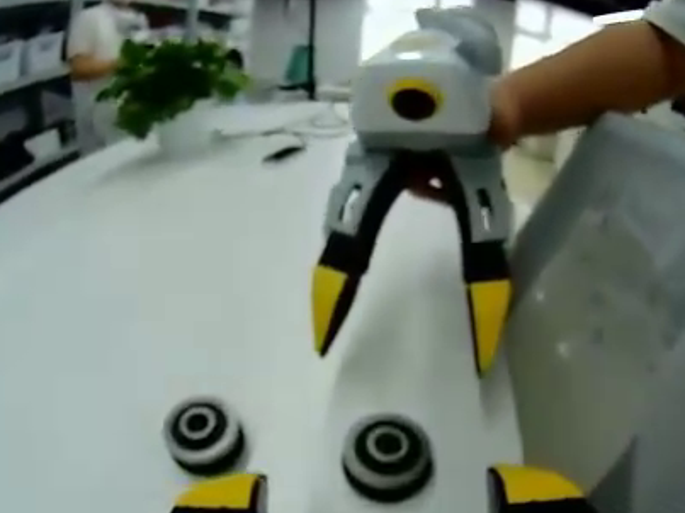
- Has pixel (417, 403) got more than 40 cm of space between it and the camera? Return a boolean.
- False
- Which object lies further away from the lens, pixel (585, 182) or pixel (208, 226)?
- Pixel (208, 226)
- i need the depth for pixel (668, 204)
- Approx. 14.9 cm
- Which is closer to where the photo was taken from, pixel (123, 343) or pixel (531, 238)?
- Pixel (123, 343)
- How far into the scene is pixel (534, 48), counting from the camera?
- Approx. 349.0 cm
